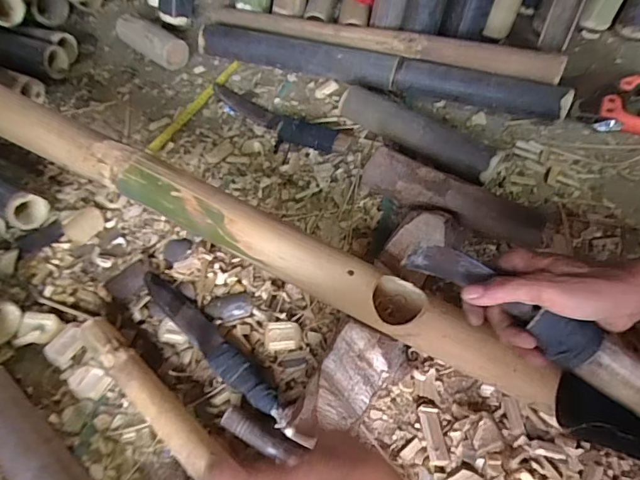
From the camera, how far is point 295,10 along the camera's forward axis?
85.1cm

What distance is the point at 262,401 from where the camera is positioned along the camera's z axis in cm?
50.1

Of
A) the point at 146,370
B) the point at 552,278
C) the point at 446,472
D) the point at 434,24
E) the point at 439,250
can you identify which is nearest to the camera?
the point at 552,278

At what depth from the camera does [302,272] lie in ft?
1.637

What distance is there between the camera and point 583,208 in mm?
639

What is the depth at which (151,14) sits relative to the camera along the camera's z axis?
94.4 cm

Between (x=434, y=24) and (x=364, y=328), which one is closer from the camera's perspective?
(x=364, y=328)

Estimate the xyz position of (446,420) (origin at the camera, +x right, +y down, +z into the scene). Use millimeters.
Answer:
(143, 204, 503)

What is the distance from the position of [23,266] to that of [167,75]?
43.2 cm

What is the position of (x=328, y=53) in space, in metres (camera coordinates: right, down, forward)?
(0.015, -0.326, 0.774)

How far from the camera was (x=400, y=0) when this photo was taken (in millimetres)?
743

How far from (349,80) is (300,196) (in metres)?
0.248

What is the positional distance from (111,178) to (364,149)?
0.380m

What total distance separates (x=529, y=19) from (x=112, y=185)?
80.3 centimetres

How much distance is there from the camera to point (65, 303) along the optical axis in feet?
1.976

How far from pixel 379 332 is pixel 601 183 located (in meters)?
0.428

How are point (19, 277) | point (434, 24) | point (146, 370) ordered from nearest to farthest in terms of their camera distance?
point (146, 370) < point (19, 277) < point (434, 24)

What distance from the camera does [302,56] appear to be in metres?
0.781

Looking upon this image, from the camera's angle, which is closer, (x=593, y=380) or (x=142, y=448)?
(x=593, y=380)

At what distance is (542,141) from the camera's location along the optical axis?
703 millimetres

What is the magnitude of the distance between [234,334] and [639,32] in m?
0.885

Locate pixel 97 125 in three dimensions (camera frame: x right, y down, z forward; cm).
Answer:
(-39.0, -20.1, 77.7)

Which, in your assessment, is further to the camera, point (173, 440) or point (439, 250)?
point (173, 440)
